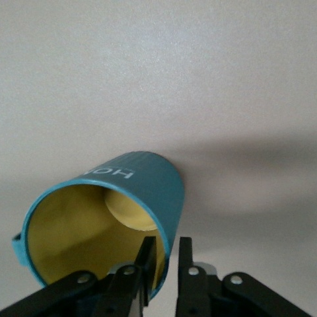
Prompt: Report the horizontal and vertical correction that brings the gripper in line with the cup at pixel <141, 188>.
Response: 1.4 cm to the left, 4.5 cm up

